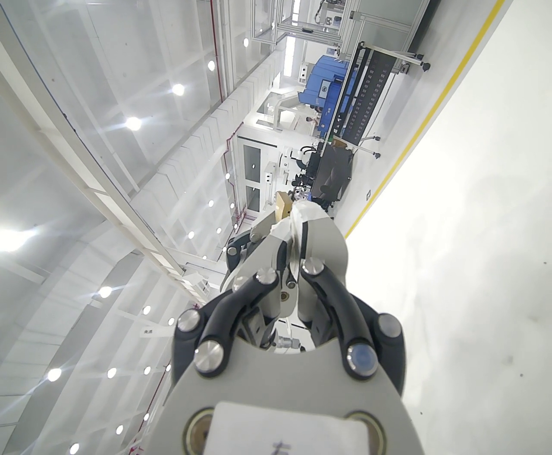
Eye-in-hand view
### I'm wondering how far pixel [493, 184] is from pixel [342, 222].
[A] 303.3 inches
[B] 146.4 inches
[B] 146.4 inches

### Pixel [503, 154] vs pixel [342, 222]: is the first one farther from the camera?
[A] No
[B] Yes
[A] No

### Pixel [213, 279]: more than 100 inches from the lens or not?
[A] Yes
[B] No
[A] Yes

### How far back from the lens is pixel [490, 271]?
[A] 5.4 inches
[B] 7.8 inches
[B] 7.8 inches

